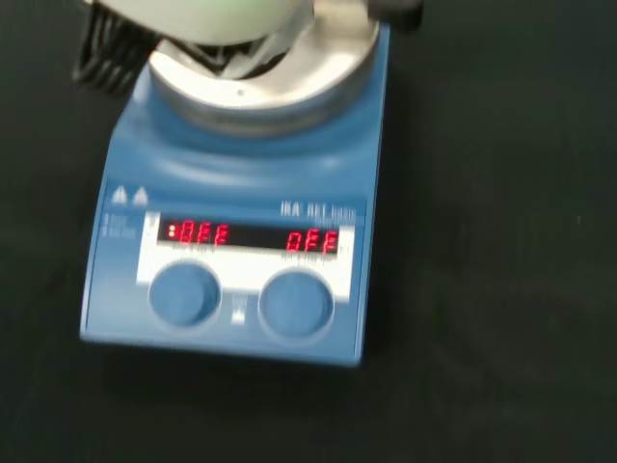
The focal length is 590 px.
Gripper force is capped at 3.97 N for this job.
[request] Could you estimate how far the spot at pixel (x=139, y=303) is from the camera, in cm? Format: JSON
[reply] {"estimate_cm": 33.0}
[request] Need depth of the display near (x=249, y=235) from the camera. (in cm) Format: JSON
[reply] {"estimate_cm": 33.5}
[request] Camera-to-spot at pixel (x=222, y=94) range, in cm? Format: JSON
[reply] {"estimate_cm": 33.8}
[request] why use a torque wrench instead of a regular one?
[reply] It lets you tighten a fastener to a set torque so it isn't too loose or too tight.
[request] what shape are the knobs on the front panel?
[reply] round
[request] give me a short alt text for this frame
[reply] A blue lab device with a round metal top and two knobs sits on a dark surface.
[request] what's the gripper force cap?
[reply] 3.97 N
[request] In this picture, how far from the camera is the spot at pixel (x=349, y=149), in cm? Format: JSON
[reply] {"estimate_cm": 34.8}
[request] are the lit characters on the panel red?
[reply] yes, they're red
